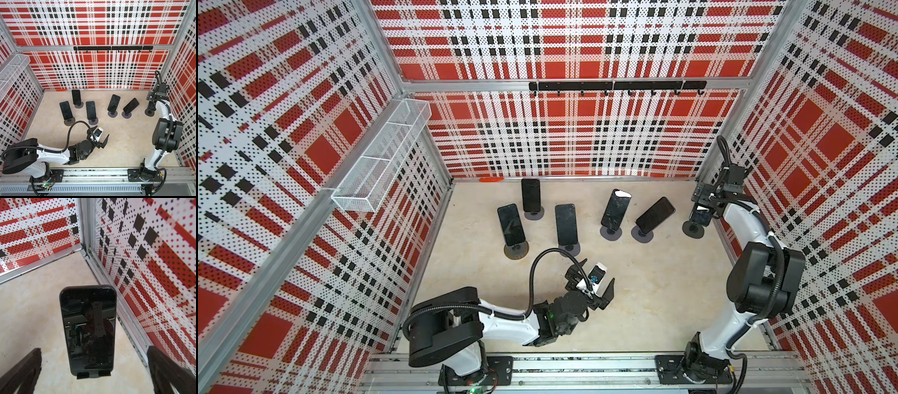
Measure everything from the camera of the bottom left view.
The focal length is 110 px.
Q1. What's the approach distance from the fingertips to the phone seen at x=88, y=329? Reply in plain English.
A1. Moving straight along its axis, the tool tip reaches the level of the phone seen at x=88, y=329 after 5.0 cm.

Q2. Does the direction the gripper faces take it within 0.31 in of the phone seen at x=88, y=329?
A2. no

